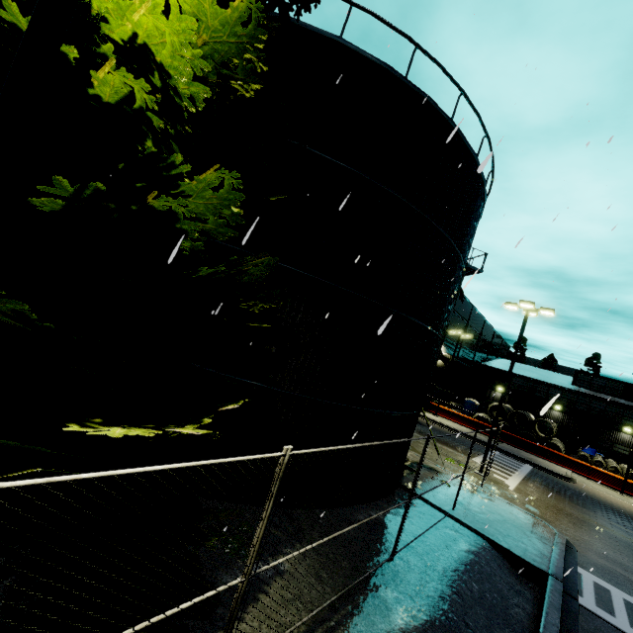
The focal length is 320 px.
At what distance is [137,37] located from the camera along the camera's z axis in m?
3.09

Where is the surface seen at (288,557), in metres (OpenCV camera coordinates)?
(-0.40, 3.43, 4.51)

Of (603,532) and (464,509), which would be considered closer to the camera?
(464,509)

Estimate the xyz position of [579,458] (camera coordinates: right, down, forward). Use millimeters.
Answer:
(25578, 13824, 30828)

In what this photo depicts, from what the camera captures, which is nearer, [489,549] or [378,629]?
[378,629]

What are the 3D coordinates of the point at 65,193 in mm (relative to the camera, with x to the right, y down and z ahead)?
(-2097, -1030, 2646)

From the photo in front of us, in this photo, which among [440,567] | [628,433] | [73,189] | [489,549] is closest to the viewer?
[73,189]

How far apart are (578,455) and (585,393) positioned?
847 cm

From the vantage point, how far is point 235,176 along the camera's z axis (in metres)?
3.65

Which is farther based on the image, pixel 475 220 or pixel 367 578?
pixel 475 220

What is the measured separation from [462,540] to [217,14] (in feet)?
44.1

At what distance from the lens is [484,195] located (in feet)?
42.2

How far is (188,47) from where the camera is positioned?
3.47 meters

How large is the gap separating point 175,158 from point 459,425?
38262 millimetres

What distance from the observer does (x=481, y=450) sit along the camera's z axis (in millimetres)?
25531

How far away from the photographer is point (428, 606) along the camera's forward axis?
657cm

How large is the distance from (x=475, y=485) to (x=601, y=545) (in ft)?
17.1

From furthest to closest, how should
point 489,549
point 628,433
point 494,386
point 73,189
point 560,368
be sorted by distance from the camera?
point 560,368
point 494,386
point 628,433
point 489,549
point 73,189

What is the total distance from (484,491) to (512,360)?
7.46 m

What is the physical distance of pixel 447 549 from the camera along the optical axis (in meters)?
9.00

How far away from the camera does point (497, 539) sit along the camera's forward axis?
406 inches

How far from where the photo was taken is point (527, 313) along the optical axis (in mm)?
18344

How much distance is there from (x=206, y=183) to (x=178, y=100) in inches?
35.5
